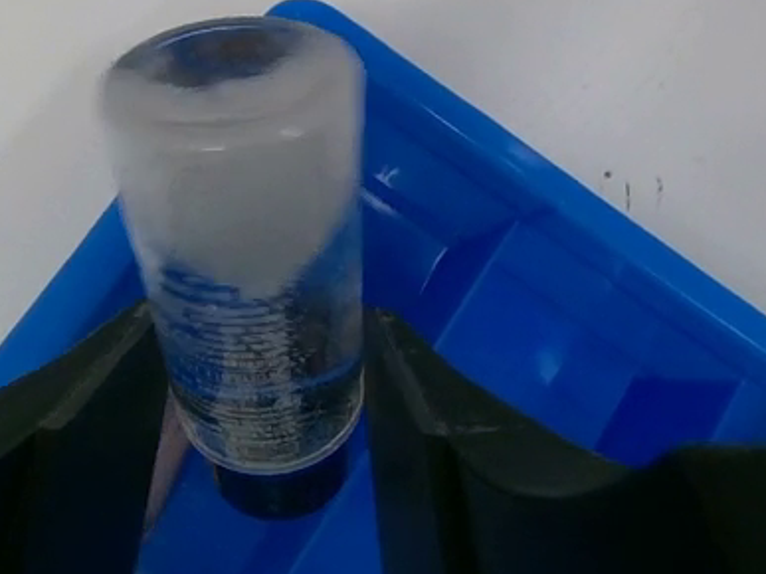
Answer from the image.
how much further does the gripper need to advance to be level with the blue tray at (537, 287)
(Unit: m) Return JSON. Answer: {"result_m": 0.071}
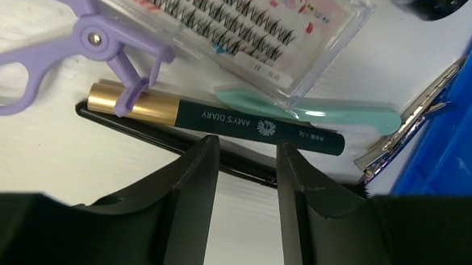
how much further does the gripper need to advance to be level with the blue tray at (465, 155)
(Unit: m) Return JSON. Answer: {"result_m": 0.005}
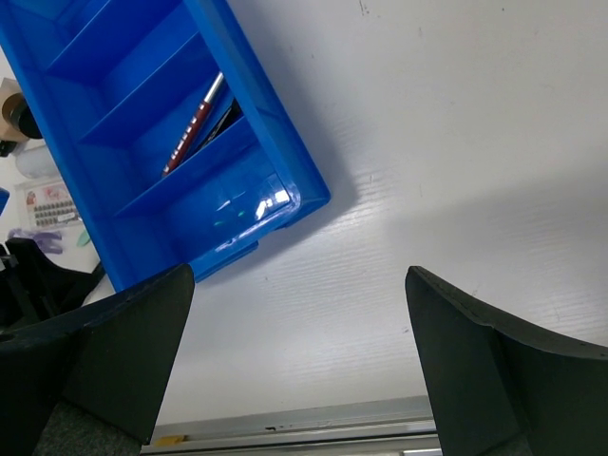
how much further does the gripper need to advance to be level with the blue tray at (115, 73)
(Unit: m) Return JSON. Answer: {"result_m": 0.305}
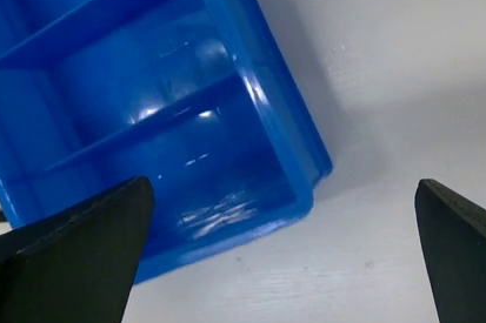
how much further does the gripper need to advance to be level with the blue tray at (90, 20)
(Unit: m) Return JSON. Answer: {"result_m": 0.176}
